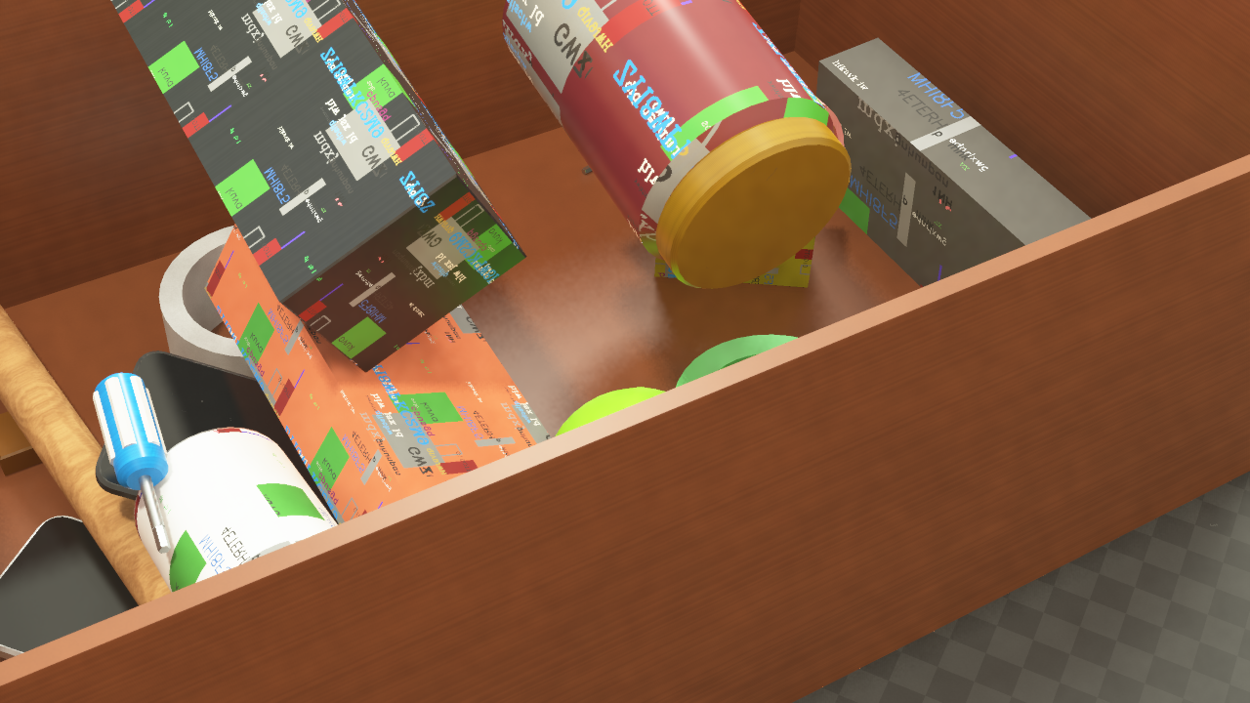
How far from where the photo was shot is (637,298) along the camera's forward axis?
896mm

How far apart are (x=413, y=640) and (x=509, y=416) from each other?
7.23 inches

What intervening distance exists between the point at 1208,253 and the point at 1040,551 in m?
0.165

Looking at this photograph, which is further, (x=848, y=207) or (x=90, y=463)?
(x=848, y=207)

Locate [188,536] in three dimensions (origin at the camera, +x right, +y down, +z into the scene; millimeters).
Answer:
(-163, 69, 636)

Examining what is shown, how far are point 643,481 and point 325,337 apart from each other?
165 millimetres

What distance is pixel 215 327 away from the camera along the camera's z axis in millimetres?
868

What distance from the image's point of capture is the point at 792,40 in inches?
41.55

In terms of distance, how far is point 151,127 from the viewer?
2.786 feet

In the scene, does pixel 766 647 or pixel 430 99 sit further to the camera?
pixel 430 99

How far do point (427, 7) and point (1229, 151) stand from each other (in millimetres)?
406

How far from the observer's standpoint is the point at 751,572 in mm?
635

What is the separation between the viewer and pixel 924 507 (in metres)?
0.674

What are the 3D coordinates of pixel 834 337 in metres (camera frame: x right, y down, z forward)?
(0.070, -0.005, 0.567)

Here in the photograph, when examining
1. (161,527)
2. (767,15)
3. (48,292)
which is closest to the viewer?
(161,527)

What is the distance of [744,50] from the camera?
64.6cm

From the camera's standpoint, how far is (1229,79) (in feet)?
2.484

